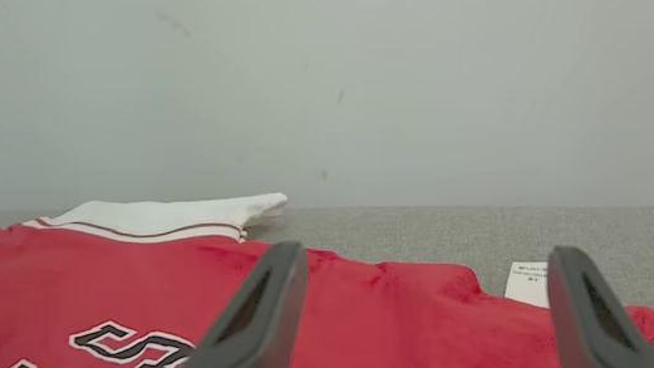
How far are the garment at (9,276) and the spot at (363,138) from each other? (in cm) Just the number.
39.1
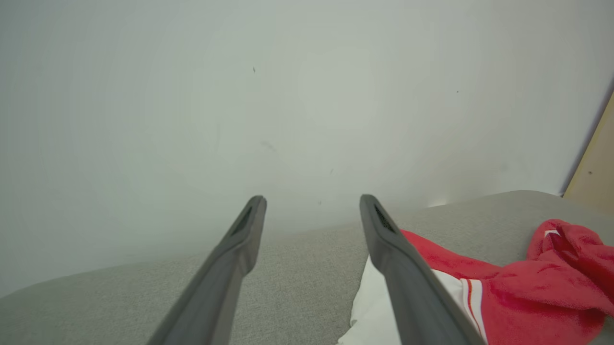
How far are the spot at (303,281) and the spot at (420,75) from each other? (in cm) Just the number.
57.1
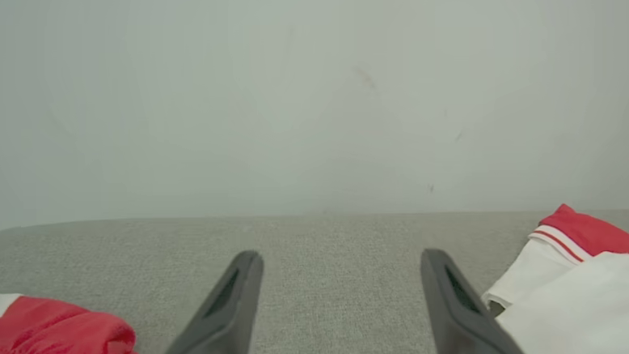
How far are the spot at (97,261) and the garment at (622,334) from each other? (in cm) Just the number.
34.1
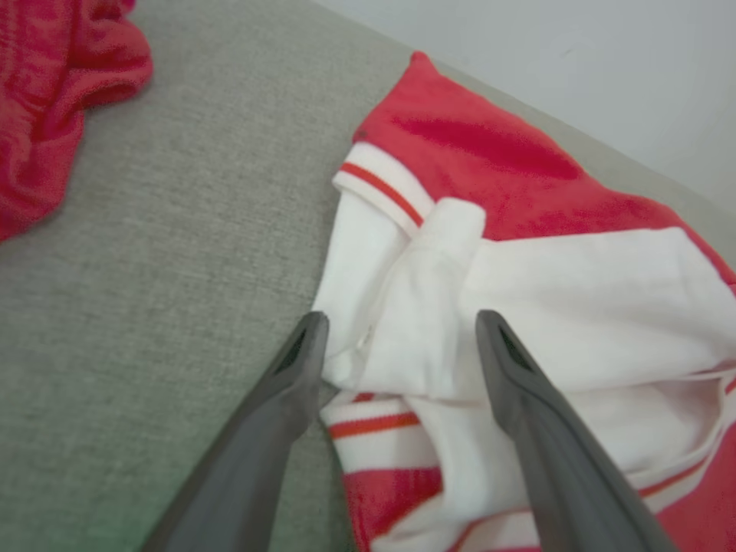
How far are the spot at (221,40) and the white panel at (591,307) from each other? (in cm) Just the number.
18.4
